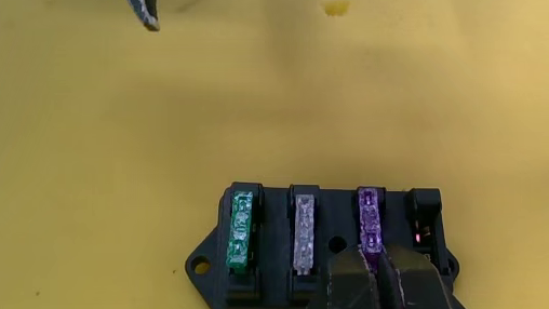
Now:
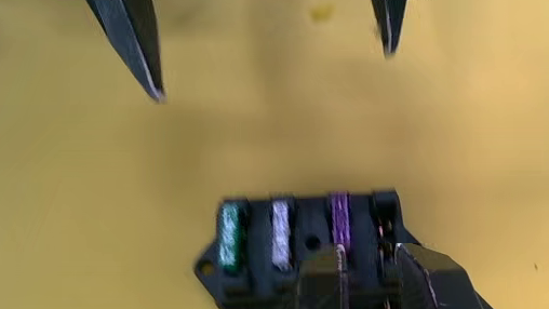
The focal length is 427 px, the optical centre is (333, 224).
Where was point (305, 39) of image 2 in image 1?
[318, 29]
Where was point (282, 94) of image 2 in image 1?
[294, 82]
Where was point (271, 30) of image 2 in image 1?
[282, 20]
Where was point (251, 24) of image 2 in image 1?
[260, 12]
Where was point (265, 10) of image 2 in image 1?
[275, 0]
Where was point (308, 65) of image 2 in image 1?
[322, 54]
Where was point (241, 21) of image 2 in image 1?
[249, 9]
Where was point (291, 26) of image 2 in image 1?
[303, 16]
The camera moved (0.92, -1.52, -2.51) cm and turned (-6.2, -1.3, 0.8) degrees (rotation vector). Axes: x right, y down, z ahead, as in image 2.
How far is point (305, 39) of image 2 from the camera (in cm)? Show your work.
Same point in image 1: (318, 29)
Lens distortion: small
Without the rotation = (318, 29) rotated by (6.2, 1.3, -0.8) degrees = (324, -30)
Disparity in y = -30 - 39 = -69 px
Pixels from centre = -30 - 224 = -254 px
Depth = (focal length × move down - pixels from centre × move ahead) / disparity = (427 × (-1.52) - (-254) × (-2.51)) / (-69) = (-649.04 - 637.54) / (-69) = -1286.58 / (-69) = 18.6 cm
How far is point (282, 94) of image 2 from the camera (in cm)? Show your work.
Same point in image 1: (294, 82)
Lens distortion: small
Without the rotation = (294, 82) rotated by (6.2, 1.3, -0.8) degrees = (300, 29)
Disparity in y = 29 - 94 = -65 px
Pixels from centre = 29 - 224 = -195 px
Depth = (focal length × move down - pixels from centre × move ahead) / disparity = (427 × (-1.52) - (-195) × (-2.51)) / (-65) = (-649.04 - 489.45) / (-65) = -1138.49 / (-65) = 17.5 cm
